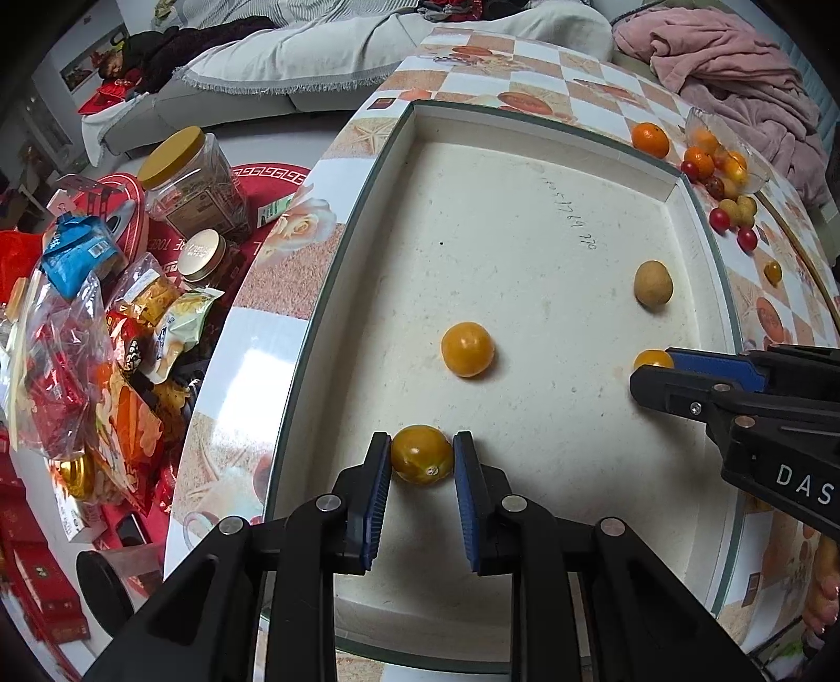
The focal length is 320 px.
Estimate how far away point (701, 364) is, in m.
0.11
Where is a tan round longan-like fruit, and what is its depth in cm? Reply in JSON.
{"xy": [652, 284], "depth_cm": 13.4}
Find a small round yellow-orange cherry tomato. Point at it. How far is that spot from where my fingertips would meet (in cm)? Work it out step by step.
Where the fingertips would meet: pixel (422, 442), depth ≈ 13.1 cm
Small round yellow-orange cherry tomato: pixel (421, 454), depth ≈ 11.2 cm
Forward = object depth − fingertip depth = 11.2 − 13.1 = -1.9 cm
Right of the fingertips ≈ 0.0 cm
Down from the fingertips ≈ -0.1 cm
Total distance = √(forward² + right² + down²) = √((-1.9)² + 0.0² + (-0.1)²) = 1.9 cm
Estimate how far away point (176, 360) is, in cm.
25.8
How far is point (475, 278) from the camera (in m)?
0.16
